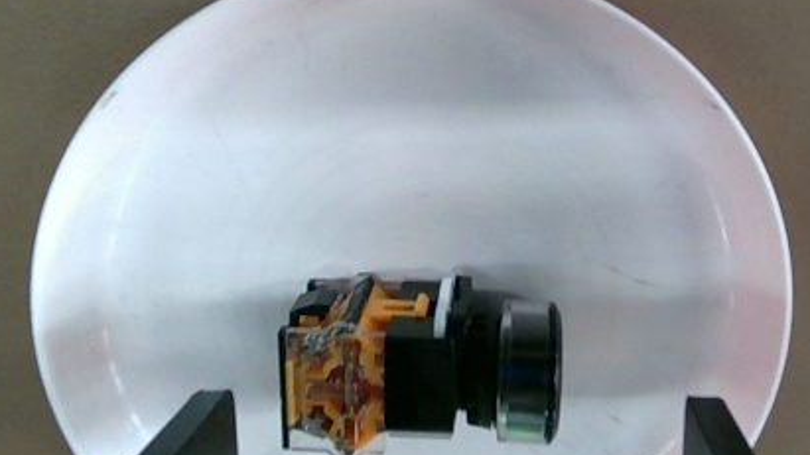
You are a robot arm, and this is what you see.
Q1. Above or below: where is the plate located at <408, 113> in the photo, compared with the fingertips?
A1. above

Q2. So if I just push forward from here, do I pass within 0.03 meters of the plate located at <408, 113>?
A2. no

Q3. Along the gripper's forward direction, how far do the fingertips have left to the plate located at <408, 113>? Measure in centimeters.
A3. 3.4 centimeters

